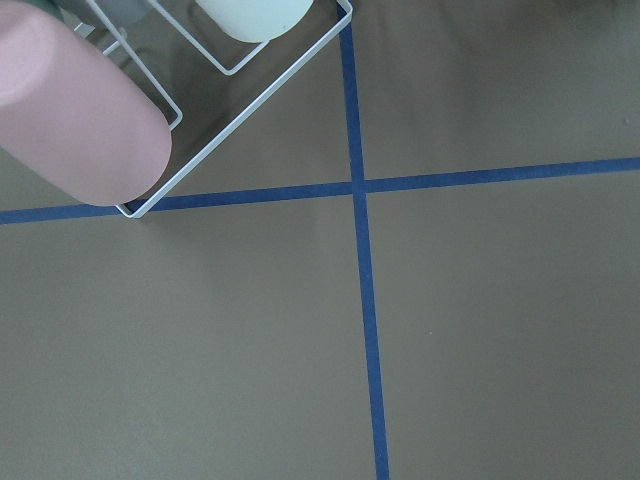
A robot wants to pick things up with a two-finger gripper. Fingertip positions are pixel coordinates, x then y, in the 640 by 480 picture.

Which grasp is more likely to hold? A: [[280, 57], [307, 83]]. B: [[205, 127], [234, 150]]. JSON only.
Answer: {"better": "B", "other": "slips"}

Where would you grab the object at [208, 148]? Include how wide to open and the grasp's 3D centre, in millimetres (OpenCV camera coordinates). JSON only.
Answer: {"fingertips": [[214, 121], [237, 145]], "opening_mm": 25, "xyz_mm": [-70, -82, 348]}

